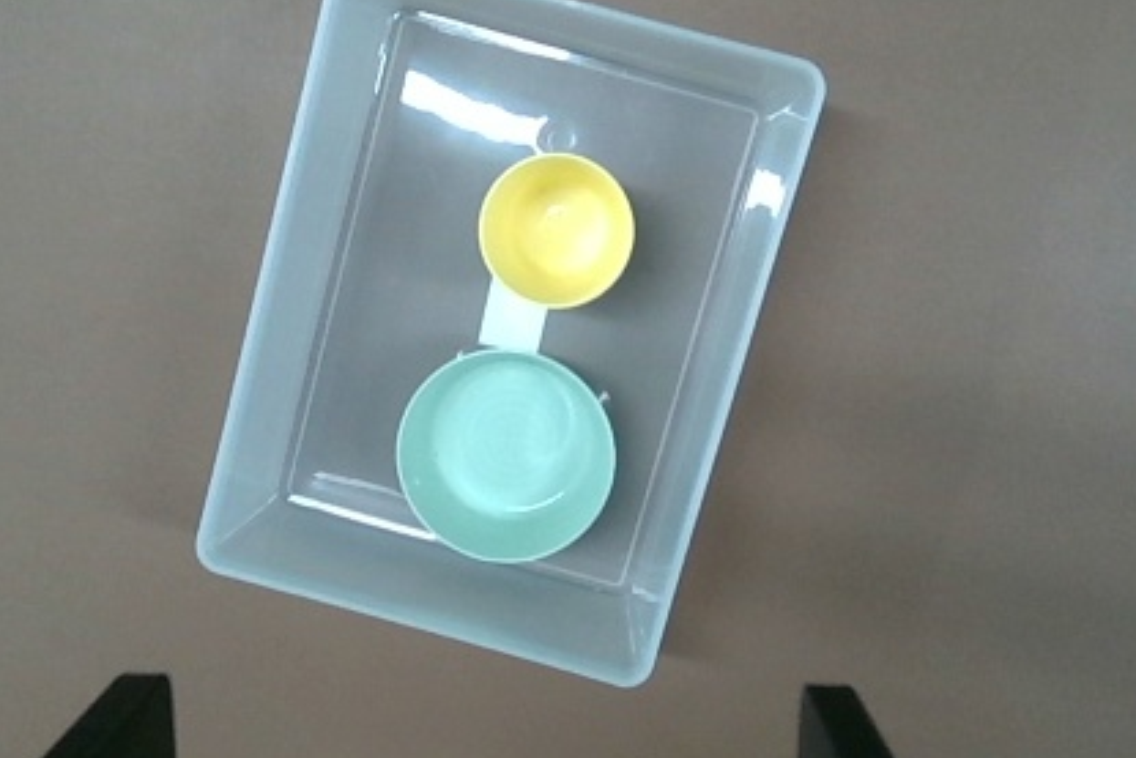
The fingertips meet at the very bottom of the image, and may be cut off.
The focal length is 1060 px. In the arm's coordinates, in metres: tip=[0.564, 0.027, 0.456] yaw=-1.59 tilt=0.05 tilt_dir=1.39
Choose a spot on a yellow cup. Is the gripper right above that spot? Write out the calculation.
Yellow cup: pixel (557, 220)
Where the gripper would land: (576, 391)
Offset right in the image ≈ -0.008 m
Offset up in the image ≈ 0.095 m
Image right, in the arm's axes = (cos(yaw), sin(yaw)) = (cos(-1.59), sin(-1.59)) = (-0.019, -1.000)
Image up, in the arm's axes = (-sin(yaw), cos(yaw)) = (1.000, -0.019)
Move = offset right * image right + offset up * image up = -0.008 * (-0.019, -1.000) + 0.095 * (1.000, -0.019) = (0.095, 0.006) m
New position = tip + move = (0.564, 0.027) + (0.095, 0.006) = (0.659, 0.033) m
Length of the move = sqrt(0.095^2 + 0.006^2) = 0.095 m
Lined up (within 0.02 m)? 0.095 >= 0.02, so no
